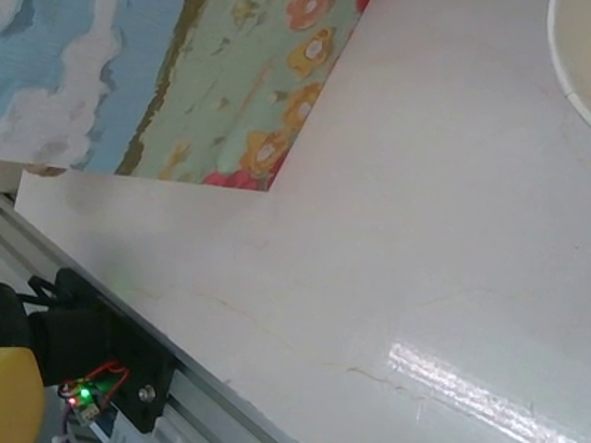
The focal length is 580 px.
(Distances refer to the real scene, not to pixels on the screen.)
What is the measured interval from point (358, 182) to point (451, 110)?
0.076m

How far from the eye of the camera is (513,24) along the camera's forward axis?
0.300m

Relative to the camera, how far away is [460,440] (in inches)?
12.38

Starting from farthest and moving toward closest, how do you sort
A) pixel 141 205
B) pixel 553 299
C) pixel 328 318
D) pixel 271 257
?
pixel 141 205 > pixel 271 257 > pixel 328 318 > pixel 553 299

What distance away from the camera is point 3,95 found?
25.9 cm

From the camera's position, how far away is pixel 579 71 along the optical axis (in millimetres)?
147

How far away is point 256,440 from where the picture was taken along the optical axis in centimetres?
41.6

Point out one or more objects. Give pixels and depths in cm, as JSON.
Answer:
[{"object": "metal rail", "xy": [222, 439], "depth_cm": 44.0}]

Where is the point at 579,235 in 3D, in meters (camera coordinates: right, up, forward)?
(0.137, -0.007, 0.275)

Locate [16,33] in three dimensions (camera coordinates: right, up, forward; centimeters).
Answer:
(-12.0, 8.1, 24.7)

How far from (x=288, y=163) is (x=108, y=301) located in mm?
248

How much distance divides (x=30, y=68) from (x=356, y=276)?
0.215 meters

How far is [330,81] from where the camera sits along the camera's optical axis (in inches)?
15.16

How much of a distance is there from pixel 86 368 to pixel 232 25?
330 mm

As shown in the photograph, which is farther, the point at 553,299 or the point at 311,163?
the point at 311,163

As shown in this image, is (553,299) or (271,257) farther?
(271,257)

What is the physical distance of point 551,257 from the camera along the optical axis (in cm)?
28.4

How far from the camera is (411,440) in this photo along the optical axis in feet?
1.096
